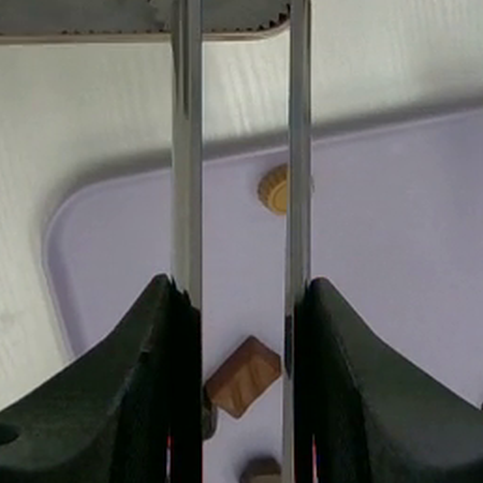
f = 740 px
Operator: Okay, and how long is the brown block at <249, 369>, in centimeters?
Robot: Approximately 3.6 cm.
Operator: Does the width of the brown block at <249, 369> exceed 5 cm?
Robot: no
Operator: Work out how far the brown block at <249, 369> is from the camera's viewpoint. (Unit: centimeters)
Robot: 34.3 cm from the camera.
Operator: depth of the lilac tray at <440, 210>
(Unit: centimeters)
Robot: I'd estimate 34.5 cm.
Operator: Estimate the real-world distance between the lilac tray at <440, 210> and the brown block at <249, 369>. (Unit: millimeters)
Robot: Looks like 116 mm.
